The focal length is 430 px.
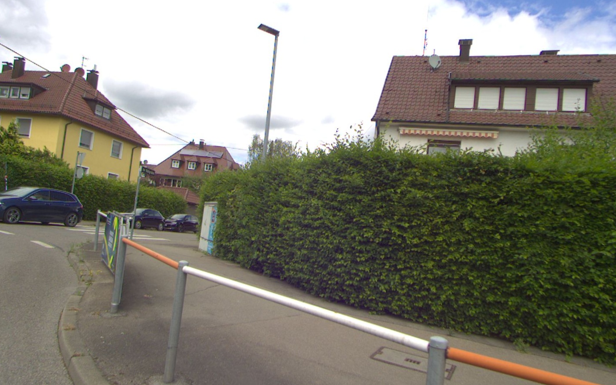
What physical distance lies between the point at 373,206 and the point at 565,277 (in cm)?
273

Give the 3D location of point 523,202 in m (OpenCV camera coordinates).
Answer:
(2.99, 0.13, 6.19)

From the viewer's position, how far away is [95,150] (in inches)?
1365

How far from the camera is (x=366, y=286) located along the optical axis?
6880mm

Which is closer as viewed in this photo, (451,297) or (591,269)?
(591,269)

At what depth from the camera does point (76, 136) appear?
107 ft

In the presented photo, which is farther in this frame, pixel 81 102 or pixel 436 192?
pixel 81 102

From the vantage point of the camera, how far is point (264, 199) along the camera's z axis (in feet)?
32.1

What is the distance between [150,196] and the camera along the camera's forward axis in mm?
32119

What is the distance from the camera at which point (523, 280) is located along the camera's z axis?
6016mm

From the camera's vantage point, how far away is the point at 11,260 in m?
8.15

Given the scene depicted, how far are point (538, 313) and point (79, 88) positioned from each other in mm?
39043

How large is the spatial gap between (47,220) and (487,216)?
17.3 m

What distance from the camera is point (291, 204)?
324 inches

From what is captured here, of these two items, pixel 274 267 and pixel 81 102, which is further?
pixel 81 102

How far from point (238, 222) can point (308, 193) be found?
10.1ft

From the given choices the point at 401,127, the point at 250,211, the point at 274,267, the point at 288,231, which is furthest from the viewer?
the point at 401,127

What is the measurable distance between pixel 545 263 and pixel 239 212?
6.68 m

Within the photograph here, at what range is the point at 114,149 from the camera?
37.3 metres

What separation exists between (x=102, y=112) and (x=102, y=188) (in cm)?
1179

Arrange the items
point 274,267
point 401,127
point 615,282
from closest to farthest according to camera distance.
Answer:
point 615,282 < point 274,267 < point 401,127

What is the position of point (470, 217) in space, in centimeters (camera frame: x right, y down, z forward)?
(236, 36, 643)

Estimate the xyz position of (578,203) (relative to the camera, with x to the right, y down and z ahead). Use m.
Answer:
(3.53, 0.15, 5.84)
